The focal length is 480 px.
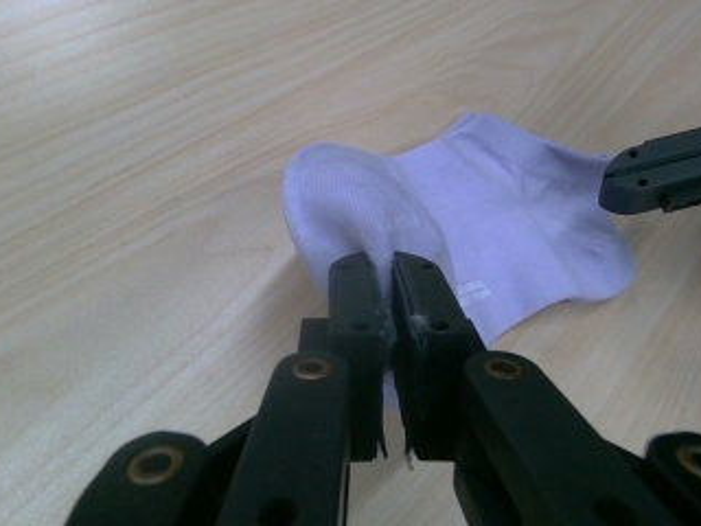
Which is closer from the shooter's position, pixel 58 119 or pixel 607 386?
pixel 58 119

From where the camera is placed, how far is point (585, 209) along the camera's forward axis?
0.22 metres

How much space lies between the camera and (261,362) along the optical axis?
0.525ft

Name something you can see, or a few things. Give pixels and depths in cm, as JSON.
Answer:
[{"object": "sock", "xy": [496, 207], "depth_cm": 20.6}]

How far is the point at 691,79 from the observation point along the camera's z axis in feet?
1.01

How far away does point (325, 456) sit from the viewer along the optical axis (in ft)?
0.18

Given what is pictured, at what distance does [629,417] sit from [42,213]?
234 millimetres

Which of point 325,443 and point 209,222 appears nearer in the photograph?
point 325,443

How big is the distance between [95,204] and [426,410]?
14.2cm

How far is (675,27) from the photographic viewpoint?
1.074 ft

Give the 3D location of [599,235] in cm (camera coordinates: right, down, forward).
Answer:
(11.1, -1.2, 21.5)

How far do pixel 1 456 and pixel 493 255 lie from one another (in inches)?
7.10

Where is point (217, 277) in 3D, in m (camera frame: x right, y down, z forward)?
(-0.047, 0.005, 0.167)

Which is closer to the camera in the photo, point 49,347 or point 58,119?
point 49,347

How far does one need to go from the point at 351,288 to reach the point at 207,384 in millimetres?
82

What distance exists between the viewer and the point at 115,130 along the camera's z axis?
0.585 feet

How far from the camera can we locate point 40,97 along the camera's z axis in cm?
17.5

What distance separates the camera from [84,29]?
0.19m
